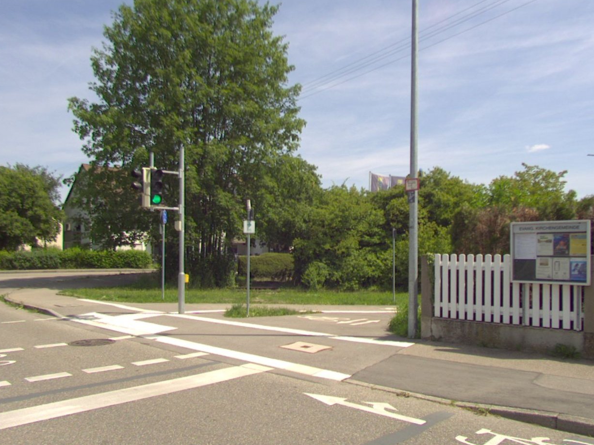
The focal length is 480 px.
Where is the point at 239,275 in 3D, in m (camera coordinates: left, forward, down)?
(3.44, 29.16, 3.10)

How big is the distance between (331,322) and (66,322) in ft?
20.2

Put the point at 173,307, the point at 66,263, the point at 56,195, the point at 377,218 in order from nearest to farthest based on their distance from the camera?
the point at 173,307, the point at 377,218, the point at 66,263, the point at 56,195

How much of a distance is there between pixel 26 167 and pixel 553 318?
5963 centimetres

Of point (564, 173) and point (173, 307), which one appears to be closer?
point (173, 307)

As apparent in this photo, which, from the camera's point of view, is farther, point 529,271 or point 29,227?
point 29,227

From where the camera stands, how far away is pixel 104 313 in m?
12.4

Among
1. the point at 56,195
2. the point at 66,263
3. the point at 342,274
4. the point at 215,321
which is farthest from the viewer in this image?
the point at 56,195

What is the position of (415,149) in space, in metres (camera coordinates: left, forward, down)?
(-2.04, 8.39, -1.22)

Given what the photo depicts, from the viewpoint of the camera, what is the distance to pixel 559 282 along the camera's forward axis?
6655 millimetres

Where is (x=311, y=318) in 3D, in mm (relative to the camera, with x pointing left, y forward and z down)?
(-366, 11947, 2316)

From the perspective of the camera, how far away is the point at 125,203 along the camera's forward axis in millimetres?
21885

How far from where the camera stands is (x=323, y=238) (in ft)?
77.5

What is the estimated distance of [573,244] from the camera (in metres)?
6.50

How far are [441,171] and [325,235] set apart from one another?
22.6 feet

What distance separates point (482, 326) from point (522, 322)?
23.1 inches

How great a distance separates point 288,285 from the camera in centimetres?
2501

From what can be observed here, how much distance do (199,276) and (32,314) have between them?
1024 cm

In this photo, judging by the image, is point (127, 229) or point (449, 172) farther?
point (449, 172)

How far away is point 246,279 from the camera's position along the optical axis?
2669 centimetres

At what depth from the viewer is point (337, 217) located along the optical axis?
2312cm

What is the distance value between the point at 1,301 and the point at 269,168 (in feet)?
42.3

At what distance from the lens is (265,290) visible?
2316cm
